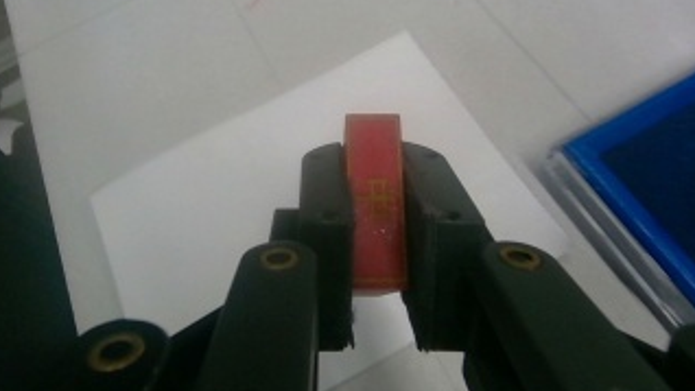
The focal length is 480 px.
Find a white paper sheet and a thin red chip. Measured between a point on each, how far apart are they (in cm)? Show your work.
White paper sheet: pixel (184, 210), depth ≈ 18.2 cm
Thin red chip: pixel (370, 129), depth ≈ 9.6 cm
Gap across the image ≈ 6.8 cm
Depth gap = 18.2 − 9.6 = 8.6 cm
Distance = √(gap across the image² + depth gap²) = √(6.8² + 8.6²) = 11.0 cm
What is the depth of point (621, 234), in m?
0.143
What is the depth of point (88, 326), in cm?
17.0
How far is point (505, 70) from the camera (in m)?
0.186
